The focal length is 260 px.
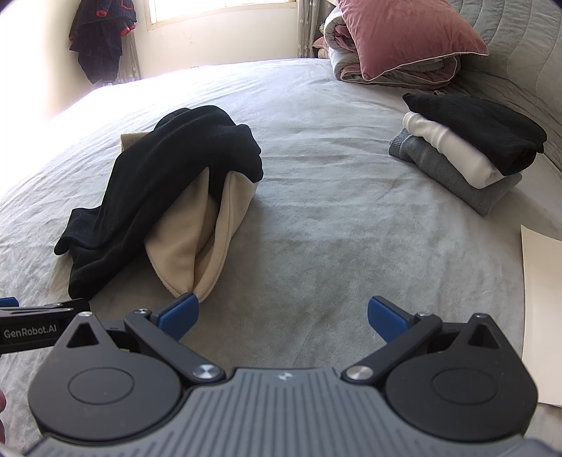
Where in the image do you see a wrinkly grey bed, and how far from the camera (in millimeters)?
[316, 217], 282 millimeters

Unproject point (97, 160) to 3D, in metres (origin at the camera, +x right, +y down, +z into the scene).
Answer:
(-0.395, -0.155, 0.436)

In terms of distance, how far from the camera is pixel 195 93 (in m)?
0.74

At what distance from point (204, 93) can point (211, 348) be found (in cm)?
79.4

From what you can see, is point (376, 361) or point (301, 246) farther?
point (301, 246)

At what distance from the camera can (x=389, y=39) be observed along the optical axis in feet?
1.77

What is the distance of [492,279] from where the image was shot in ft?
0.67

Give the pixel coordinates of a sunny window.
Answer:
(217, 10)

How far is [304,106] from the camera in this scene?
0.56 metres

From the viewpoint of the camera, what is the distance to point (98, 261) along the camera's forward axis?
0.20 m

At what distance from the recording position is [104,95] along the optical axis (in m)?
1.04

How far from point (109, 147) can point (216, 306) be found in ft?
1.66

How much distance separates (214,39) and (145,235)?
251.7 centimetres

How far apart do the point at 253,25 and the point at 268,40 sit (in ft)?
0.70

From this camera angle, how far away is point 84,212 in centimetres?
28.8

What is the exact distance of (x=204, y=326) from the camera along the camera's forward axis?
0.630 feet

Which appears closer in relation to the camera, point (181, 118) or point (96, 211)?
point (181, 118)

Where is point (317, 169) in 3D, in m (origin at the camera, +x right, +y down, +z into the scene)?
(0.047, -0.089, 0.356)

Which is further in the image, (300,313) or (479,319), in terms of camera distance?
(300,313)
